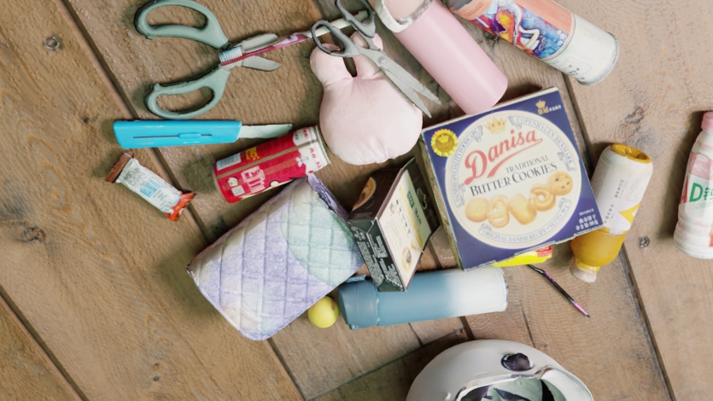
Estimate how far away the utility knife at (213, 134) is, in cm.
91.8
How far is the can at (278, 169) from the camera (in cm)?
92.6
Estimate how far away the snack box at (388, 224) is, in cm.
96.8
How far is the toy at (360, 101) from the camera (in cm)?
92.2
